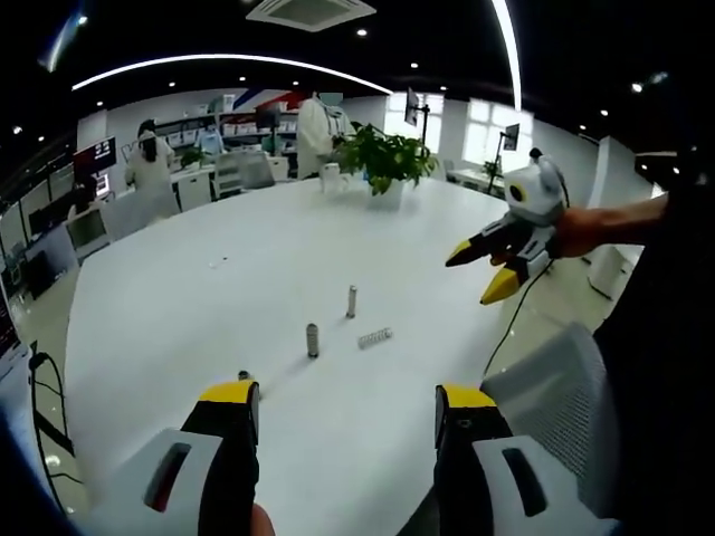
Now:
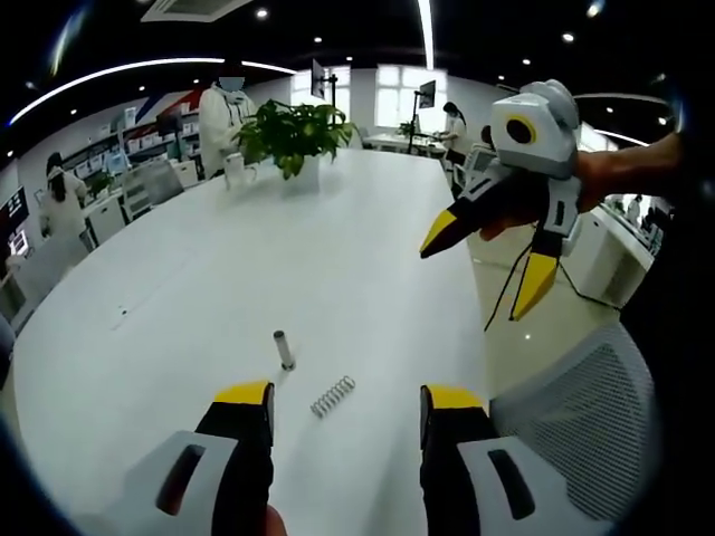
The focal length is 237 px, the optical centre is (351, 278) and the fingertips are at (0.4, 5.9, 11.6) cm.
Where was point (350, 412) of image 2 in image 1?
[384, 350]
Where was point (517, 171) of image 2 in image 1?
[519, 219]
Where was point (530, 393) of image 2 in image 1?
[509, 376]
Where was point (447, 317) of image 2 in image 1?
[470, 317]
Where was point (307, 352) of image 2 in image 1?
[367, 310]
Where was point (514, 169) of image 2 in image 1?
[517, 218]
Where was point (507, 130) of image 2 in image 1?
[510, 191]
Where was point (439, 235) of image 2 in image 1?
[458, 254]
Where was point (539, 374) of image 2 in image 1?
[519, 362]
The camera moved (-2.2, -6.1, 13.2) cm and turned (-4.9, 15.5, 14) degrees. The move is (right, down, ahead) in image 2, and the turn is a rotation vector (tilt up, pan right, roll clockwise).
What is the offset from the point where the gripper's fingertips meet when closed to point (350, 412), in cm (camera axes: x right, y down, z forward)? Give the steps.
Same point in image 1: (384, 350)
Lens distortion: too large to triangulate
Estimated depth ≈ 21.1 cm
Right of the camera ≈ -0.1 cm
Down from the camera ≈ 13.5 cm
Offset = (right, down, depth) − fingertips = (-0.1, 13.5, 21.1) − (0.4, 5.9, 11.6) = (-0.5, 7.6, 9.5) cm
Would closing now pinch that exact spot? no
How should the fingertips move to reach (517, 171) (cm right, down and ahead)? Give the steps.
Same point in image 1: (519, 219)
Lens distortion: significant, but it mostly cancels in the depth
With the camera's turn undone = (519, 219) rotated by (4.9, -15.5, -14) degrees = (422, 178)
Parallax in x = 422 − 517 = -95 px
Pixels from centre = 422 − 351 = 71 px
Depth = (focal length × move right − pixels from centre × move ahead) / parallax = (237 × (-2.2) − 71 × 13.2) / (-95) = (-521.4 − 937.2) / (-95) = -1458.6 / (-95) = 15.4 cm
Right of the camera ≈ 14.6 cm
Down from the camera ≈ -9.4 cm
Offset = (right, down, depth) − fingertips = (14.6, -9.4, 15.4) − (0.4, 5.9, 11.6) = (14.2, -15.3, 3.8) cm
Would closing now pinch that exact spot? no
